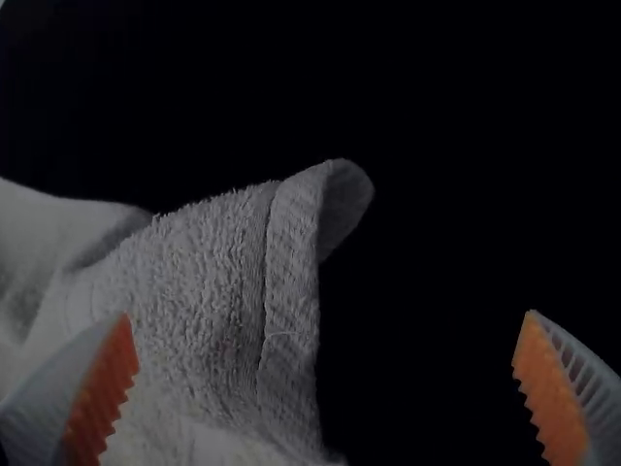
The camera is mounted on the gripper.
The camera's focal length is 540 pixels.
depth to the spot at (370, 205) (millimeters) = 185
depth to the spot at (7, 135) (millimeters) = 362
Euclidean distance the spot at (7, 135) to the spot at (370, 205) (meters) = 0.335
